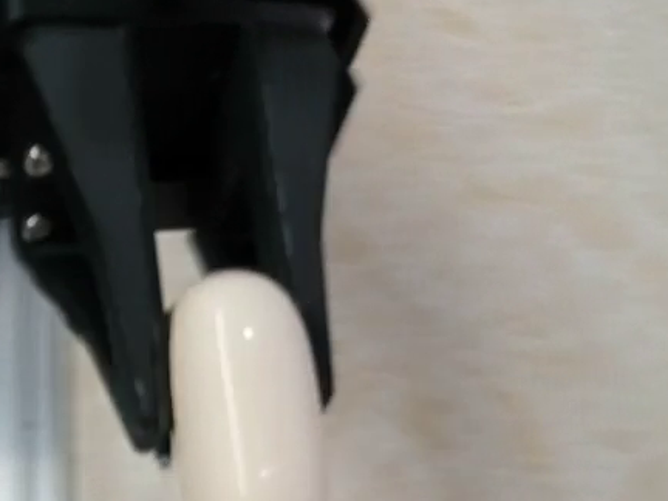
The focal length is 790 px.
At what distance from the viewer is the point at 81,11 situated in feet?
0.49

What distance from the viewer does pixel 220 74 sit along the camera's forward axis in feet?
0.57

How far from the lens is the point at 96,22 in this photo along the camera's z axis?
0.15m

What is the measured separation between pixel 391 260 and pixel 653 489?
195mm

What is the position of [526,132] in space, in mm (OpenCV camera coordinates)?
(137, -85, 551)

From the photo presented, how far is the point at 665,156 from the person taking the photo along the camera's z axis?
0.55m

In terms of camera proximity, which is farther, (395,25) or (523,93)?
(395,25)

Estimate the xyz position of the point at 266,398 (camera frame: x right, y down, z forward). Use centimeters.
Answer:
(-1.1, 2.3, 12.3)

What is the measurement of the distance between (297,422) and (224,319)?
0.02 metres

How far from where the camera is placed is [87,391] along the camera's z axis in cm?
39.3

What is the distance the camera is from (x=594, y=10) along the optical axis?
0.67 m

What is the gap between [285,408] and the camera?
12.4cm

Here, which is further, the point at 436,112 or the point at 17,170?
the point at 436,112

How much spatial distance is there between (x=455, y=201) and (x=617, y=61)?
9.26 inches

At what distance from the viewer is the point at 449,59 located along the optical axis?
1.964 feet

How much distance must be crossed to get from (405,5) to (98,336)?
545 millimetres

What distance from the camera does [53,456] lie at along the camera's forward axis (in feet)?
1.21

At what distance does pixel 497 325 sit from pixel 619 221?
13.0 cm

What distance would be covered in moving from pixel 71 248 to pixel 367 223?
321 mm

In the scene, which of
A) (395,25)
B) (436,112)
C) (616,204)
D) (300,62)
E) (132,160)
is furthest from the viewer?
(395,25)

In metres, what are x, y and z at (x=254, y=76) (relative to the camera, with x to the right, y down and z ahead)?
(-0.017, -0.037, 0.165)

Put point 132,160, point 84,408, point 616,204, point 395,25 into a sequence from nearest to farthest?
point 132,160, point 84,408, point 616,204, point 395,25

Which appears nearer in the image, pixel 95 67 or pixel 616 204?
pixel 95 67
